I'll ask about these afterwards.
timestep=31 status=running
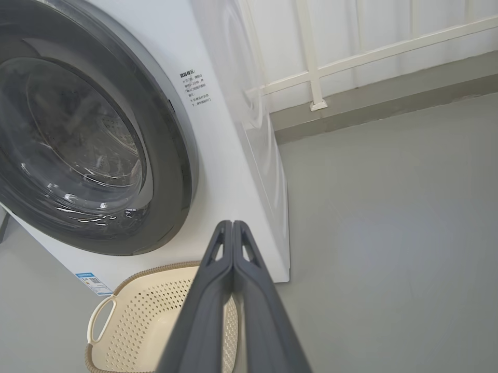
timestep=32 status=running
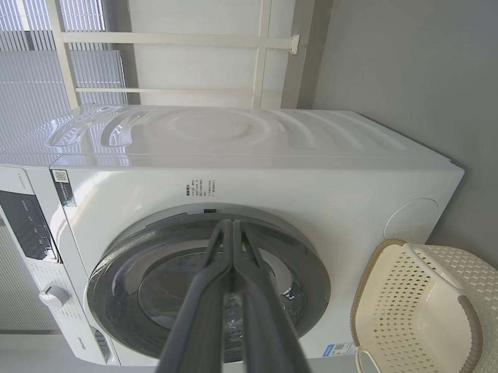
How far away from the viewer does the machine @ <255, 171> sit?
38.8cm.
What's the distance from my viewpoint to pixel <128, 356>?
58.2cm.
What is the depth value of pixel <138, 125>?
51.0cm.
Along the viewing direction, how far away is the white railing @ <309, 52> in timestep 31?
102.0cm.
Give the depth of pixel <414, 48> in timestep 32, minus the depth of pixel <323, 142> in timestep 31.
-50.2cm.
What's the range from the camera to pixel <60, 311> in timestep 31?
70.9cm.
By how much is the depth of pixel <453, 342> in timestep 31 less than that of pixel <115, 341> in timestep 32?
14.3cm.
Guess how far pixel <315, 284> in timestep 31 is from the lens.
55.7cm.
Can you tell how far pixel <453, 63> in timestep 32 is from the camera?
47.7cm.
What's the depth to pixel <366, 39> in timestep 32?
74.4cm.
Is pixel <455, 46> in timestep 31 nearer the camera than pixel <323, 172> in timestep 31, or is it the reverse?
Pixel <323, 172> in timestep 31.
